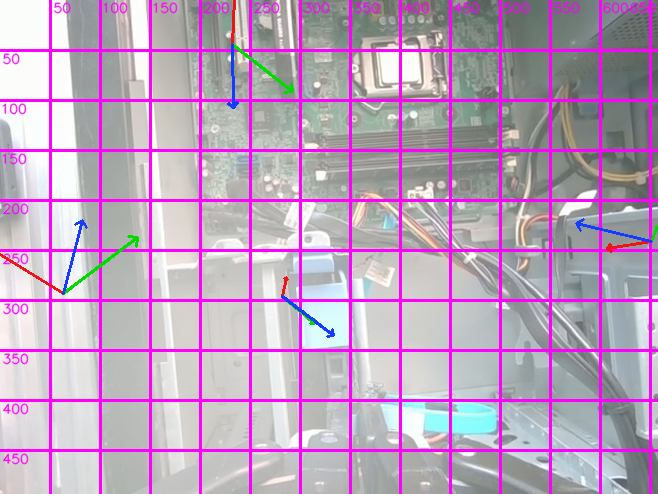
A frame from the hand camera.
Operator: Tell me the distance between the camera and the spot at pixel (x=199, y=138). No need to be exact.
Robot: Approx. 12 inches
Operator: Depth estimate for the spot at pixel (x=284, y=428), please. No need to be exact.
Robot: Approx. 7 inches
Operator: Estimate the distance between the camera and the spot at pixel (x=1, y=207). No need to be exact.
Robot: Approx. 12 inches
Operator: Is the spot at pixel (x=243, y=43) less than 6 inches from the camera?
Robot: Nope
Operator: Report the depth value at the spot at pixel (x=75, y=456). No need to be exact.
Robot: Approx. 12 inches
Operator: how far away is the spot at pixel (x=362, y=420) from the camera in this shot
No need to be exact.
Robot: Approx. 5 inches
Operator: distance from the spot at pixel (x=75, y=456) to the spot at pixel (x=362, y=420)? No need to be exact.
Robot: Approx. 12 inches
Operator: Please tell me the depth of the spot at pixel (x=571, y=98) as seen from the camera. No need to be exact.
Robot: Approx. 13 inches
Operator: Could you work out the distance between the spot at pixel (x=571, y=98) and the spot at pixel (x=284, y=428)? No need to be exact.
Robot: Approx. 13 inches
